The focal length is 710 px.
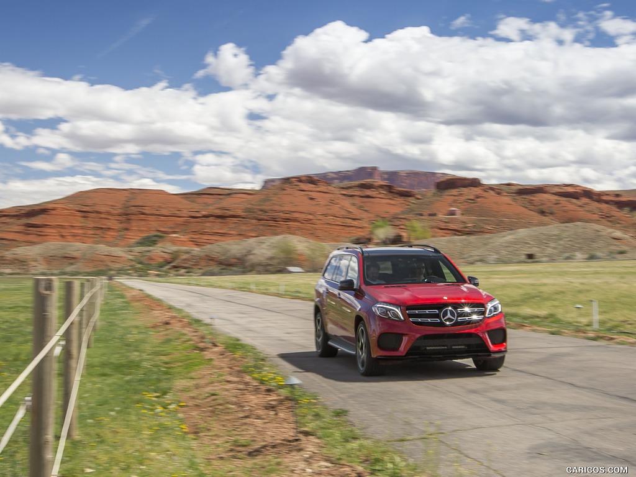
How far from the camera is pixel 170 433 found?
641 cm

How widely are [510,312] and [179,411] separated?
733 inches

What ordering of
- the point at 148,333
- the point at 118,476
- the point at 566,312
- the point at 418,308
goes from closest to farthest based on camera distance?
the point at 118,476, the point at 418,308, the point at 148,333, the point at 566,312

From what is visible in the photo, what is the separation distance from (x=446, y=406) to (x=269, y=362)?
167 inches

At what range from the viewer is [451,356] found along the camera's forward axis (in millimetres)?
9562

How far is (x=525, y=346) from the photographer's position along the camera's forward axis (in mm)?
13516

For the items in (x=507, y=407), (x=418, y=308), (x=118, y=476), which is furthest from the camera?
(x=418, y=308)

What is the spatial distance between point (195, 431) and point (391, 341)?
3.61 metres

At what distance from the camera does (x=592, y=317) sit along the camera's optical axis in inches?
864

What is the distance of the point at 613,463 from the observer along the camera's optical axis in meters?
5.43

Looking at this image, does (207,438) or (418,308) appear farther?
(418,308)

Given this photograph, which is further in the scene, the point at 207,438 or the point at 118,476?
the point at 207,438

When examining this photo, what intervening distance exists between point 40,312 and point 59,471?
162cm

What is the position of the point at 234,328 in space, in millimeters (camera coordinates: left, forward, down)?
(2061, 17484, 2229)

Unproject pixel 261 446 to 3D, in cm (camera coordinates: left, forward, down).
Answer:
(49, 607, 178)

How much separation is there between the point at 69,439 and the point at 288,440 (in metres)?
1.89

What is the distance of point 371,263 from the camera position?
1103 cm

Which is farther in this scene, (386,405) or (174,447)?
(386,405)

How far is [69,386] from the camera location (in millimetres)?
6004

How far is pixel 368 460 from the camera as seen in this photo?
18.3 ft

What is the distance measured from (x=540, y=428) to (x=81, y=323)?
21.7 feet

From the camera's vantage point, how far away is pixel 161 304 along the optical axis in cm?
2705

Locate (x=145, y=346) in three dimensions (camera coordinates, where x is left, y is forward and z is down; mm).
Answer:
(3125, 12852, 1965)
